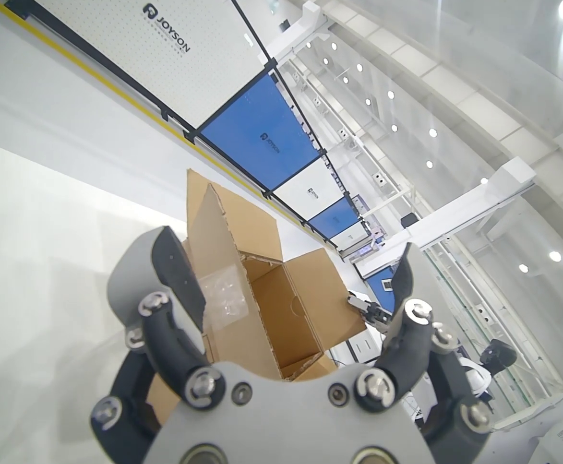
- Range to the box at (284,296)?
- Close to 0.58 metres.
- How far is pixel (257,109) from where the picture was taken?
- 2.47 metres, roughly.
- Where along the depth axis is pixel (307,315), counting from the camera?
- It's 0.54 metres away.
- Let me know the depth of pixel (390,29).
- I'd say 5.38 metres.
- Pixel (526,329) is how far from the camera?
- It's roughly 5.08 metres from the lens.
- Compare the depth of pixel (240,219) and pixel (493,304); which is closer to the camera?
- Pixel (240,219) is closer.
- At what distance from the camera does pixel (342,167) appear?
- About 7.02 metres.
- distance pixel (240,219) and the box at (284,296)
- Around 0.23 metres, point to point.
